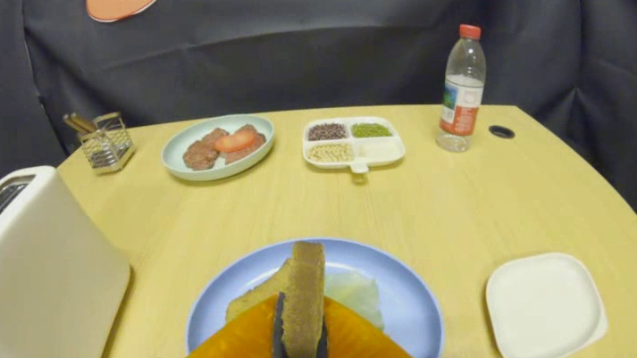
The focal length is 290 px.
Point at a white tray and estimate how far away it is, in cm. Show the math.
Location: (376, 151)
Edge pixels: (302, 145), (403, 145)
Size in the image = 403 - 302 = 101 px
Real size ~ 16.7 cm
Distance = focal length * real size / size in the image = 290 * 16.7 / 101 = 48.0 cm
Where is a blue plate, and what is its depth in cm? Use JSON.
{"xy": [412, 314], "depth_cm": 19.7}
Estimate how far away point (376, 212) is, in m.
0.34
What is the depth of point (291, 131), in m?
0.56
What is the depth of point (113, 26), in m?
0.56
